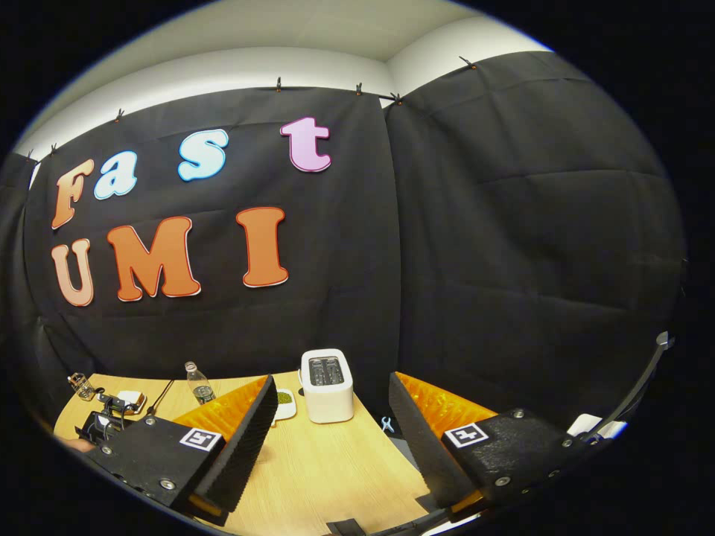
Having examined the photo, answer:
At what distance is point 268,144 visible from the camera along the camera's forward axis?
0.732 m

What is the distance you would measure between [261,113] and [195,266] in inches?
27.42

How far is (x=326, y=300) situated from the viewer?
0.860 metres

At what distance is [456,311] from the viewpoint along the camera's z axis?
704 millimetres

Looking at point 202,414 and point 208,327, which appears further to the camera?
point 208,327

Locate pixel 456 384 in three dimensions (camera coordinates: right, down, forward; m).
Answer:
(0.340, 0.416, 0.673)

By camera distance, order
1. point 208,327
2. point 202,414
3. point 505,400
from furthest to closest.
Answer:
point 208,327 > point 505,400 > point 202,414

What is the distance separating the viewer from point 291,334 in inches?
32.41

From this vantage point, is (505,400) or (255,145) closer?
(505,400)

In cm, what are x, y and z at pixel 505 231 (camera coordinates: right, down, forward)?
(40.1, -12.1, 57.1)

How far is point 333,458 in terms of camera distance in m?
0.370

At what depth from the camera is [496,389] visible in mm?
551

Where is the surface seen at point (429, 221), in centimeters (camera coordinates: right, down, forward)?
(24.6, -18.2, 79.9)

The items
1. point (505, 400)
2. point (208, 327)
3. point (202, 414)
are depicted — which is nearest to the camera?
point (202, 414)

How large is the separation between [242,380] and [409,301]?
701 millimetres

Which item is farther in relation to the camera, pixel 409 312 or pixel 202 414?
pixel 409 312

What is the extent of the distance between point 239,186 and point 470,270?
788 millimetres

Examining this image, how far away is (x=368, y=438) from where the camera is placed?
0.449 metres

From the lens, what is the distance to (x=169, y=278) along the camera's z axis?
2.172 feet

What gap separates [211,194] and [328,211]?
41.4 cm

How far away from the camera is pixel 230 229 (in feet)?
2.383

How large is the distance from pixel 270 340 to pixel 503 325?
2.491 feet

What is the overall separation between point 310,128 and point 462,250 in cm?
71.0
